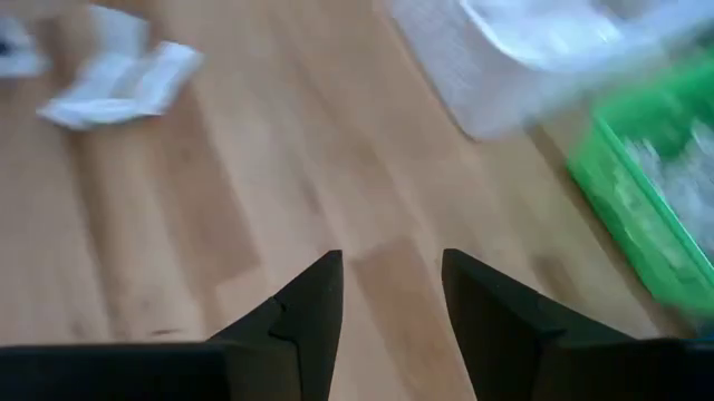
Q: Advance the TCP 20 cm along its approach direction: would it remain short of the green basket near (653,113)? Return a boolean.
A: False
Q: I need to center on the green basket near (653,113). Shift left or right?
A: Right
